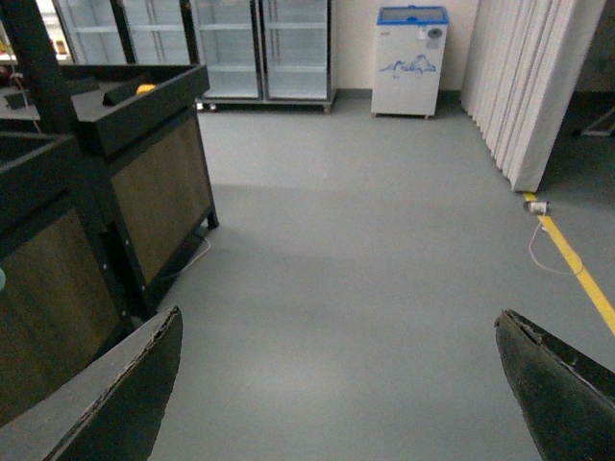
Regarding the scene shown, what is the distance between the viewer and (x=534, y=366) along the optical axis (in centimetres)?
8.4

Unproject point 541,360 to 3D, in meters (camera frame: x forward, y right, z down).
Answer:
(0.082, 0.051, 0.027)

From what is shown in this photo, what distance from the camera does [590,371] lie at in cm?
7.4

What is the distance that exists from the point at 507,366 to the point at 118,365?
90 mm

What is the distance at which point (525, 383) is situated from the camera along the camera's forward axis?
8.8 centimetres

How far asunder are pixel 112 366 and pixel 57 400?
0.41 inches

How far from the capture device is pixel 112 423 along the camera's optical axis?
0.070m

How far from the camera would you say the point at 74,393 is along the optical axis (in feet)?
0.222

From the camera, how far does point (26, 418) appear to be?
0.063m

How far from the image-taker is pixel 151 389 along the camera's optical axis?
0.270 ft

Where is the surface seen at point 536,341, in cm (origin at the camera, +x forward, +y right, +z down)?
(8.4, 5.1, 2.4)

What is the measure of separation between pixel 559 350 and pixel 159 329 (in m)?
0.087

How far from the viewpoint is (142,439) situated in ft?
0.264
